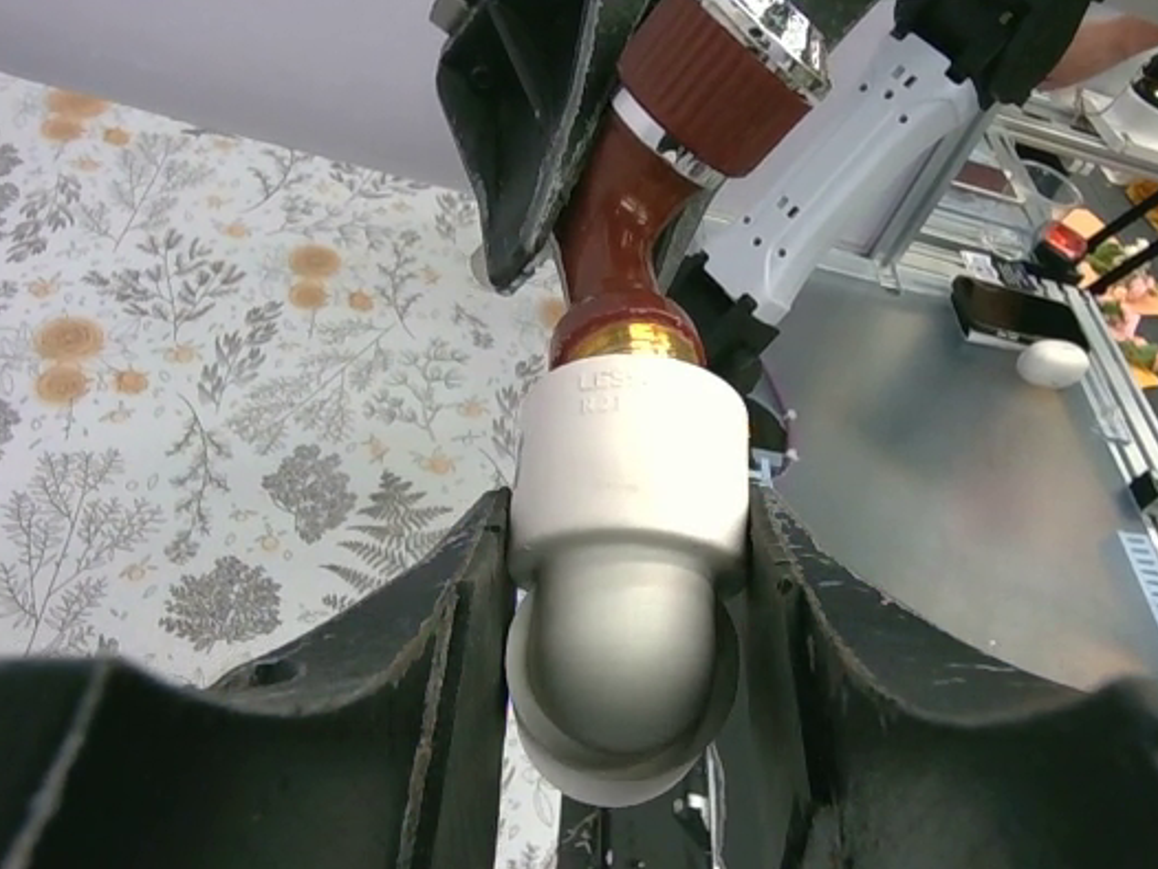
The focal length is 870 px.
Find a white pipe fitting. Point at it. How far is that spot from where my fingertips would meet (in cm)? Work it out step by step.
Where the fingertips would meet: at (633, 510), depth ≈ 14.9 cm
White pipe fitting: at (628, 513), depth ≈ 11.8 cm
Forward = object depth − fingertip depth = 11.8 − 14.9 = -3.1 cm
Right of the fingertips ≈ 0.0 cm
Down from the fingertips ≈ -0.4 cm
Total distance = √(forward² + right² + down²) = √((-3.1)² + 0.0² + (-0.4)²) = 3.1 cm
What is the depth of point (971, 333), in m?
0.89
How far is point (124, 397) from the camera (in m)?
0.56
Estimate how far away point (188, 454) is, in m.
0.55
